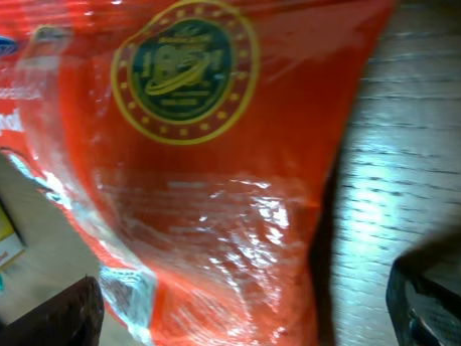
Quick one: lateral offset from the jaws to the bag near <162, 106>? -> Left: 1.4cm.
